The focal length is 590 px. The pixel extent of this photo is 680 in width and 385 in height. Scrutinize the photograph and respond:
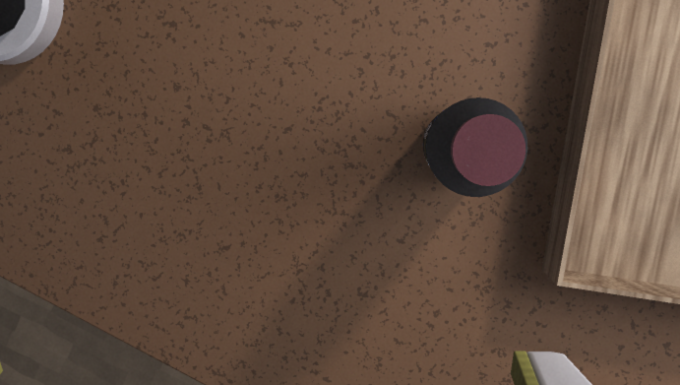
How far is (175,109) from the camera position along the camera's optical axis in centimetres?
42.3

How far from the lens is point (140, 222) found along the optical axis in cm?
43.4

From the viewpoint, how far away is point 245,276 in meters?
0.429

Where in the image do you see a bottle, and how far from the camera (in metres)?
[475, 147], 0.249 metres

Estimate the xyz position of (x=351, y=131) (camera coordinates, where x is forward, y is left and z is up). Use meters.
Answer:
(0.409, -0.008, 0.042)

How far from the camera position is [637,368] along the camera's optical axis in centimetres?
40.2

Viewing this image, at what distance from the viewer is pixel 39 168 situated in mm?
440

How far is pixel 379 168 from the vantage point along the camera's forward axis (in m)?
0.410

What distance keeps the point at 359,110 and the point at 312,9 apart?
0.076 m

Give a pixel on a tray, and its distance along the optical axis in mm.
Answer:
(663, 142), 383 mm

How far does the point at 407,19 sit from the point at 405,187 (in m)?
0.113

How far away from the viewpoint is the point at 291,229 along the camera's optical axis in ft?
1.382

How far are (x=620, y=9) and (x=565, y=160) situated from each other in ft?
0.332

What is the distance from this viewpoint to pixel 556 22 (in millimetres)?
387

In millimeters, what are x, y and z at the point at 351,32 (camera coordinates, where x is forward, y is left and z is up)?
(403, -8, 108)

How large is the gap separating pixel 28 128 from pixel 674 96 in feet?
1.470
